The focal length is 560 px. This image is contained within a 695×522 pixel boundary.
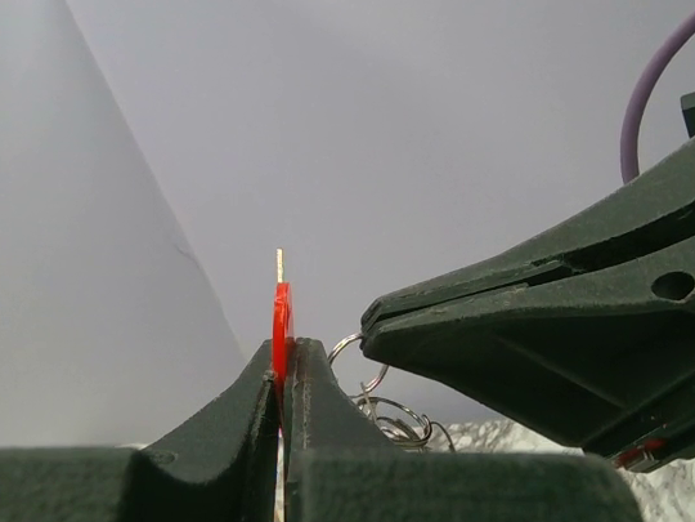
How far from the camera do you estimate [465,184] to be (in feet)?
2.579

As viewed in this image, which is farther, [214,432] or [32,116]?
[32,116]

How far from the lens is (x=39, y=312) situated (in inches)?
27.73

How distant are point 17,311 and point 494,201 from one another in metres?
0.645

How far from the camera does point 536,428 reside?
176 mm

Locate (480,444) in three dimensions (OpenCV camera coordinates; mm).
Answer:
(196, 271, 825)

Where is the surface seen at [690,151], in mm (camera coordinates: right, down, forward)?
(94, -30, 159)

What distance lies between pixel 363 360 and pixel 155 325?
35.5cm

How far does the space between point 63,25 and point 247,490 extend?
0.989m

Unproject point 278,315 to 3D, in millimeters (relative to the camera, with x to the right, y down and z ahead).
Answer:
(-16, 12, 124)

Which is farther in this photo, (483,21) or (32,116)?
(32,116)

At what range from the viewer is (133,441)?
789 millimetres

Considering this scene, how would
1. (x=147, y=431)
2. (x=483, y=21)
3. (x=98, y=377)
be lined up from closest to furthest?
(x=483, y=21) → (x=98, y=377) → (x=147, y=431)

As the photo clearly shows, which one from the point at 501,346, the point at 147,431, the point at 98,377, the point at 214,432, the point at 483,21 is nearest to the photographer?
the point at 214,432

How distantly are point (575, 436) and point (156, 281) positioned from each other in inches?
32.52

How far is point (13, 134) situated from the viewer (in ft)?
2.402

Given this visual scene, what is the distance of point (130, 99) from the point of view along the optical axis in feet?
3.037

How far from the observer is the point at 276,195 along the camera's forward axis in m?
0.898

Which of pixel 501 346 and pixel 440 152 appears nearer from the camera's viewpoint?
pixel 501 346

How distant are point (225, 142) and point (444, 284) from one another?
788 millimetres

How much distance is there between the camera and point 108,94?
90.7cm

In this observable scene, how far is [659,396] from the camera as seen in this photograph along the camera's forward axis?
15.9cm

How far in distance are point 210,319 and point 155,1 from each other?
526 mm
